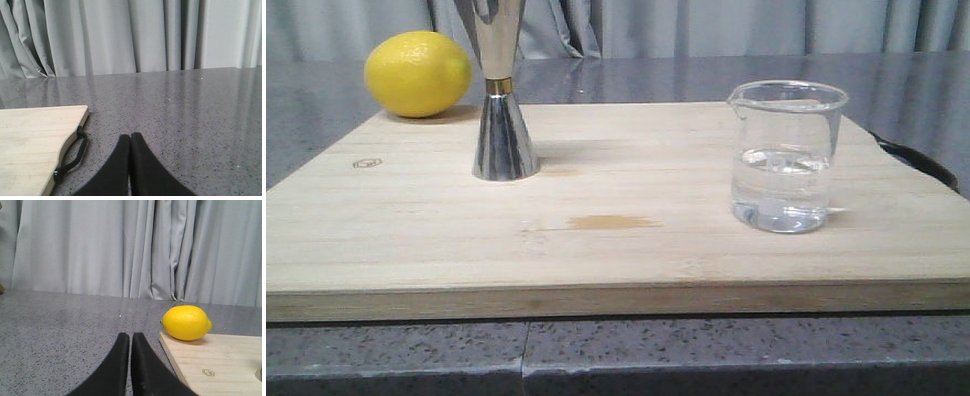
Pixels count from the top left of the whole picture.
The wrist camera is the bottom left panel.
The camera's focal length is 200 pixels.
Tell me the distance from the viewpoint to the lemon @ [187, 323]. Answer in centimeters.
~35.6 centimeters
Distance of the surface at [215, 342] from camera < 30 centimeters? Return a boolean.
False
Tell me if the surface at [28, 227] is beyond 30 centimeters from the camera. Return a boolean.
True
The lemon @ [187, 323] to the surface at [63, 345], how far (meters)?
~0.223 meters
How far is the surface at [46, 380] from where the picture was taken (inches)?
~10.6 inches
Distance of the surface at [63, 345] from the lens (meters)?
~0.360 meters
